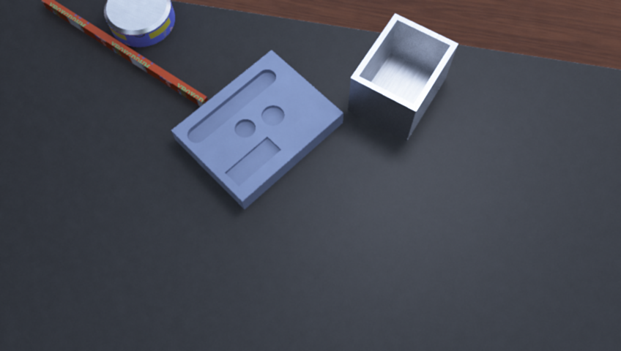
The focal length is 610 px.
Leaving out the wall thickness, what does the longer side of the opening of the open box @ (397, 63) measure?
91 millimeters

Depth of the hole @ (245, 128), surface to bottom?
6 millimeters

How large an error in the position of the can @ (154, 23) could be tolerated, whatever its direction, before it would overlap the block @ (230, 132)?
122 millimeters

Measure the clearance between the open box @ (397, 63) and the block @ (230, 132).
17 millimeters

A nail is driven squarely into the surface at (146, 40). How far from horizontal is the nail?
0 deg

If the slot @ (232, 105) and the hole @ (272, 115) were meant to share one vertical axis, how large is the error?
50 millimeters

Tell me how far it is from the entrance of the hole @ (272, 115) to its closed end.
6 millimeters

